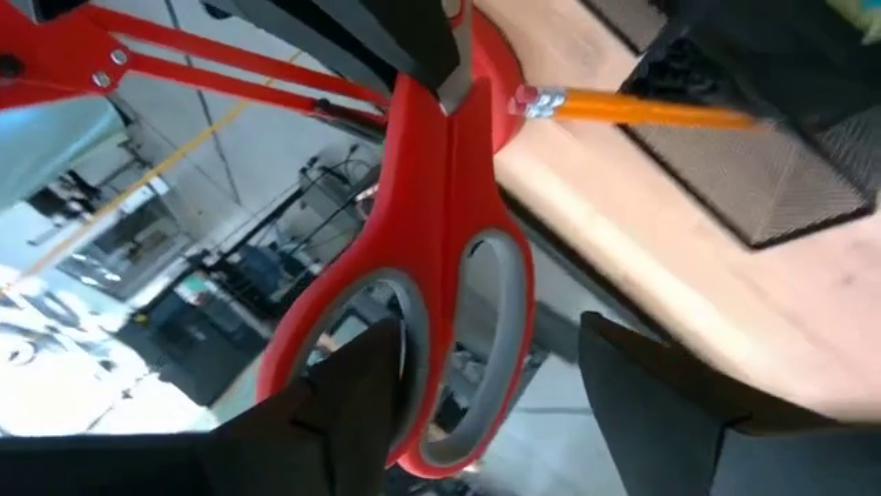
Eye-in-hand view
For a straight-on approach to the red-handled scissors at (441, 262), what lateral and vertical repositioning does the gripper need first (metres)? Just 0.011 metres to the left and 0.018 metres up.
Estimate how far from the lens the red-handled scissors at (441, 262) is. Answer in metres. Approximately 0.102 metres.
